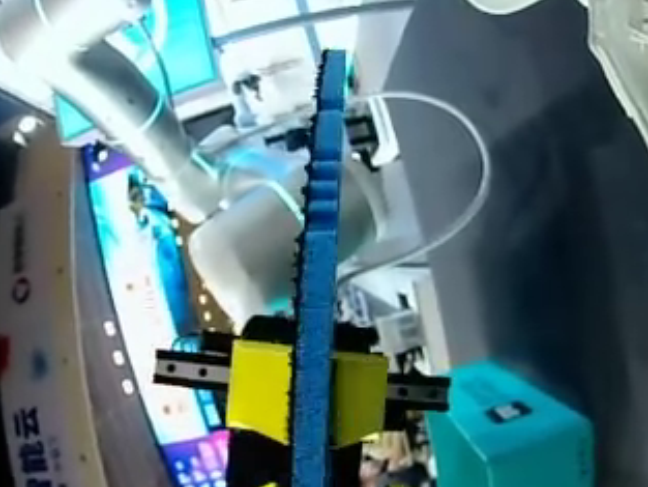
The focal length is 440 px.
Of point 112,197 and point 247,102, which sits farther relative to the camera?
point 112,197

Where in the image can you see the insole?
[311,270]

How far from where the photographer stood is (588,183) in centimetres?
35.9

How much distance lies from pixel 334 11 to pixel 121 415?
21.212 feet

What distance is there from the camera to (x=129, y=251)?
6.419m

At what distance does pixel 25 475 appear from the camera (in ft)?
14.121

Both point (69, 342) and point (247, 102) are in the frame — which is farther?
point (69, 342)

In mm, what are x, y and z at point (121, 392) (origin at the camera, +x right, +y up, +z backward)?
(-3244, -2240, -6117)

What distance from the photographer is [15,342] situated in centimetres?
473.6

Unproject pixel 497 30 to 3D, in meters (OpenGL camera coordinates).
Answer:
(0.196, 0.258, -0.442)

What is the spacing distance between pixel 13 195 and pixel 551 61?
6.485 meters

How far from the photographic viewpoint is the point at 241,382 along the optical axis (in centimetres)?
11.8

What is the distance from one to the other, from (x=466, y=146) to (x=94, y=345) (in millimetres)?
6510

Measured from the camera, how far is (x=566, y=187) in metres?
0.400

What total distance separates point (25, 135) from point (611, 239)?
5.554 m

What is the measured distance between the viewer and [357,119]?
137.71 inches

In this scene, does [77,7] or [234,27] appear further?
[234,27]

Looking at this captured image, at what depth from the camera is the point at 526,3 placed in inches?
6.87
